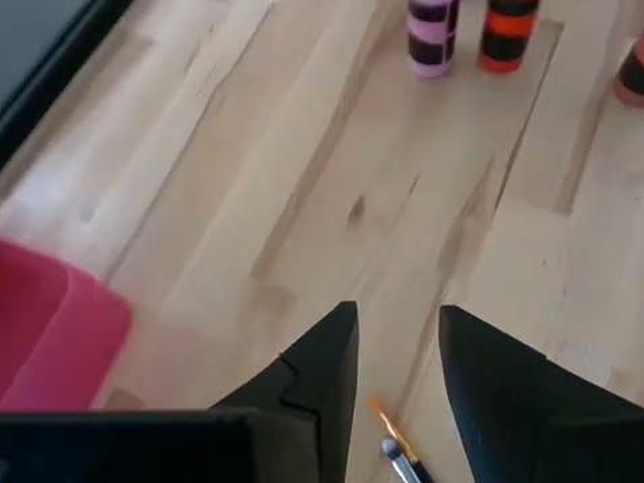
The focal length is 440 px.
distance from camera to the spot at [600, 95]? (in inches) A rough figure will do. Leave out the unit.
11
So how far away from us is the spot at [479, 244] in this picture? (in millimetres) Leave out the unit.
264
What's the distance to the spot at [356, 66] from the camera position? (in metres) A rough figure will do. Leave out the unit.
0.33
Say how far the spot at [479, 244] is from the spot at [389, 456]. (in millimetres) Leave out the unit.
134
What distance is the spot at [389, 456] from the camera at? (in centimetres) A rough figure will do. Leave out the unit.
23
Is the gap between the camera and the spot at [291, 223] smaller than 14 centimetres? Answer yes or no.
no
